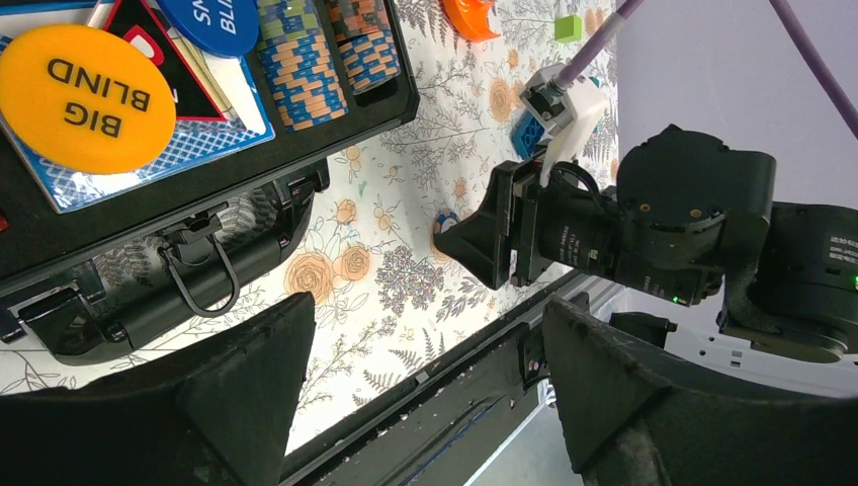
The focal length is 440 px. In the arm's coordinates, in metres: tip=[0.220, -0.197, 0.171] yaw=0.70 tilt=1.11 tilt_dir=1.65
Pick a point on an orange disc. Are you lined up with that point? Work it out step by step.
Orange disc: at (87, 105)
Spot straight below the gripper: (237, 271)
Error right in the picture ≈ -0.075 m
Error up in the picture ≈ 0.066 m
Picture right, in the arm's axes = (cos(yaw), sin(yaw)) = (cos(0.70), sin(0.70)) = (0.765, 0.644)
Picture up, in the arm's axes = (-sin(yaw), cos(yaw)) = (-0.644, 0.765)
Move = error right × picture right + error up × picture up = -0.075 × (0.765, 0.644) + 0.066 × (-0.644, 0.765) = (-0.100, 0.002) m
New position = tip + move = (0.220, -0.197) + (-0.100, 0.002) = (0.120, -0.195) m
Length of the move = √((-0.100)² + 0.002²) = 0.100 m
Lined up (within 0.02 m)? 0.100 ≥ 0.02, so no
